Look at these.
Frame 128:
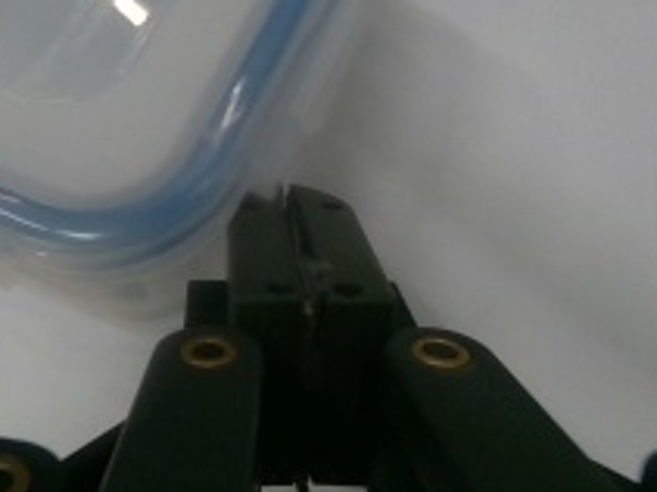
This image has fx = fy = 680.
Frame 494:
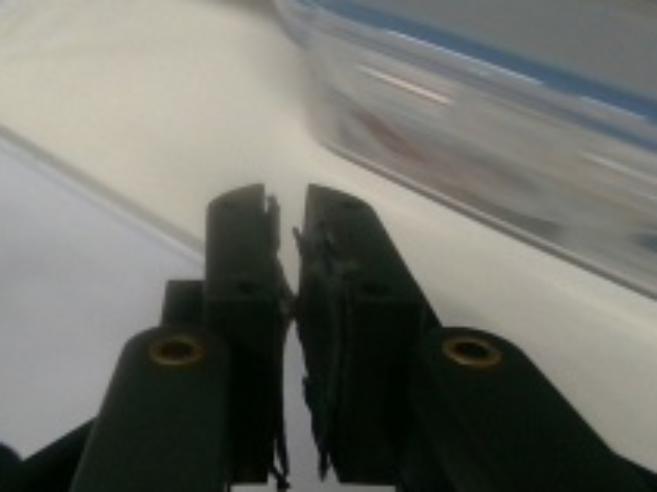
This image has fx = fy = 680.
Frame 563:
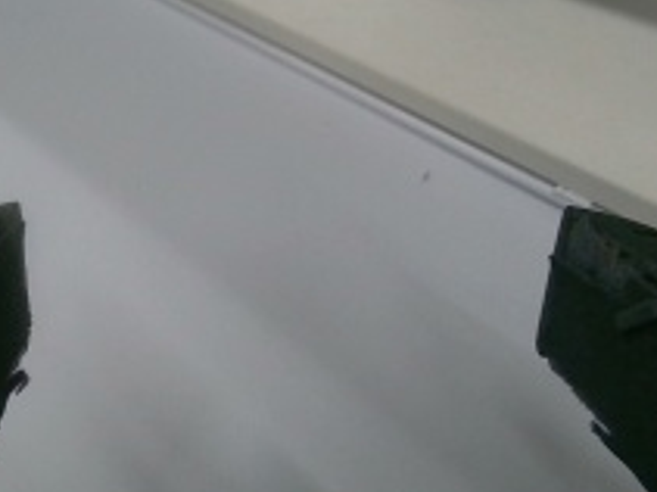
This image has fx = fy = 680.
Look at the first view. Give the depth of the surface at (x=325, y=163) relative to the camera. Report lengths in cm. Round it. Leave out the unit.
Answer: 14
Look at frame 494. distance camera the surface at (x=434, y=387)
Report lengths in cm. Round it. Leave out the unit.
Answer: 7
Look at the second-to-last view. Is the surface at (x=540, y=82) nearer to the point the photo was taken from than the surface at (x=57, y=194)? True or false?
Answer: True
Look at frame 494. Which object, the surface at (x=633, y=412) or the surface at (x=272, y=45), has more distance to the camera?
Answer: surface at (x=272, y=45)
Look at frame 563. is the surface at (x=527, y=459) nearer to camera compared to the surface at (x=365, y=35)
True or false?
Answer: True
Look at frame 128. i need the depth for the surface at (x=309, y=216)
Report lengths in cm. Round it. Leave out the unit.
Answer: 9
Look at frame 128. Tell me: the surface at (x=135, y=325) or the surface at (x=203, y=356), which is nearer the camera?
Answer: surface at (x=203, y=356)
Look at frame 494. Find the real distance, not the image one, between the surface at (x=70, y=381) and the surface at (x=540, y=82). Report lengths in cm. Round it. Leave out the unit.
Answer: 12
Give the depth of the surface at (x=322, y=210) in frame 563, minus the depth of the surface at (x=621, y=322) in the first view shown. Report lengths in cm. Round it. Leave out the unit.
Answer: 7
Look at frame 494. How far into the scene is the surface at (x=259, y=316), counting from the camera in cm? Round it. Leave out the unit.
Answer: 7
